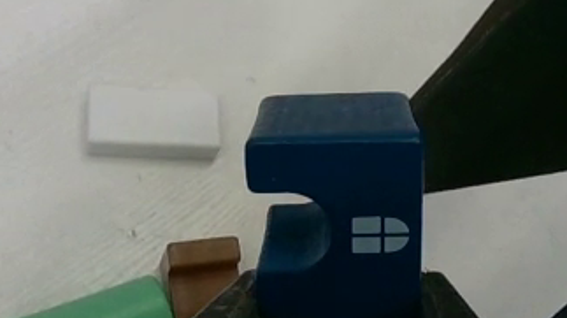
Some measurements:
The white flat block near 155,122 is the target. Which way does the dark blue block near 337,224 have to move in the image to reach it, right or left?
Left
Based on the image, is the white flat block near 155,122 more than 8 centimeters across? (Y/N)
N
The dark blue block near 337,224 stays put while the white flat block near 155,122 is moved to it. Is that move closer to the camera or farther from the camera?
Closer
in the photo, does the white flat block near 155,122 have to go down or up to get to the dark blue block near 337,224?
Down
